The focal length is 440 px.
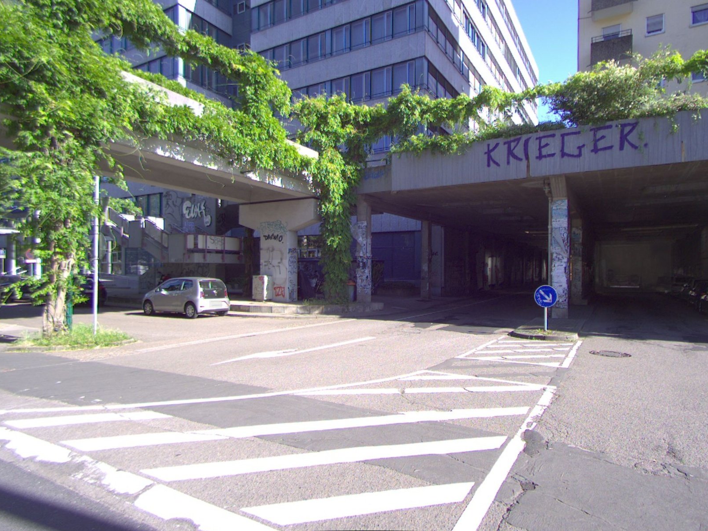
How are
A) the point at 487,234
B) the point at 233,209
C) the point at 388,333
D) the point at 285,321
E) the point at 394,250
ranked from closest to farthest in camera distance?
the point at 388,333 → the point at 285,321 → the point at 233,209 → the point at 394,250 → the point at 487,234

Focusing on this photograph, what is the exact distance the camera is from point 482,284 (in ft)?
125

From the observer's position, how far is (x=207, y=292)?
16.4 metres

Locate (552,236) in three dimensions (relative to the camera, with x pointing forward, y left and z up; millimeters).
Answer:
(15477, -7180, 981)

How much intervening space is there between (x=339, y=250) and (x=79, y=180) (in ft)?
33.3

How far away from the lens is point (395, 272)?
99.4 ft

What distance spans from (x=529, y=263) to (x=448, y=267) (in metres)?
32.7

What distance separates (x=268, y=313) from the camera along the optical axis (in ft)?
56.3

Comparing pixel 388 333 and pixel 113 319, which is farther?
pixel 113 319

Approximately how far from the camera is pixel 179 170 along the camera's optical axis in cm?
1657

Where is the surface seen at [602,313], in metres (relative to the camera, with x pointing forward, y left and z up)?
(17.71, -10.30, -1.92)

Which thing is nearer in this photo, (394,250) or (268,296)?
(268,296)

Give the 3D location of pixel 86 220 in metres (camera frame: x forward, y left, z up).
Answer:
(10.17, 6.09, 0.99)

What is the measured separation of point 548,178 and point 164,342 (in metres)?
12.9

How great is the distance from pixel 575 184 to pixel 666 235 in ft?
114

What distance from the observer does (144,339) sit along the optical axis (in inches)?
423

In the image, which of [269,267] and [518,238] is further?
[518,238]

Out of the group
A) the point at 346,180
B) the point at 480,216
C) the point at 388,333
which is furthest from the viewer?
the point at 480,216

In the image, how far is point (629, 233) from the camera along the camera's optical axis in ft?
133

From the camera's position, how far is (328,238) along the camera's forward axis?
18.1 m

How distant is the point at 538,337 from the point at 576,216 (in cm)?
1238

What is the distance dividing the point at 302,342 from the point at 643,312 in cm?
1599

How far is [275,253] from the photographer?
19459 millimetres
